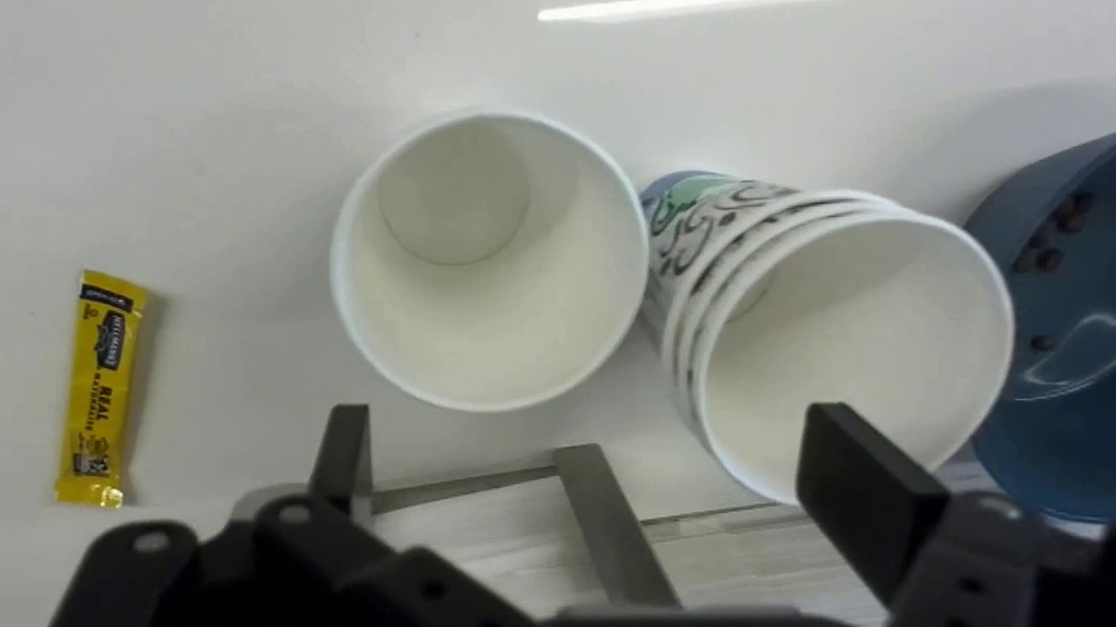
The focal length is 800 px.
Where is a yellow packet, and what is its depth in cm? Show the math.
Pixel: (110, 296)
Edges: (71, 385), (128, 393)
Apparent size = sqrt((128 - 71)^2 + (393 - 385)^2) = 58 px
Actual size: about 2.5 cm
Distance = focal length * actual size / apparent size = 800 * 2.5 / 58 = 34.5 cm
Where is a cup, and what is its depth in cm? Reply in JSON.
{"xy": [490, 239], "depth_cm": 32.6}
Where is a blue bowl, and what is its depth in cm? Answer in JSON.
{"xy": [1079, 241], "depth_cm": 35.1}
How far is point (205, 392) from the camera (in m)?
0.350
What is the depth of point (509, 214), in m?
0.323
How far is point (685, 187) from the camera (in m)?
0.293
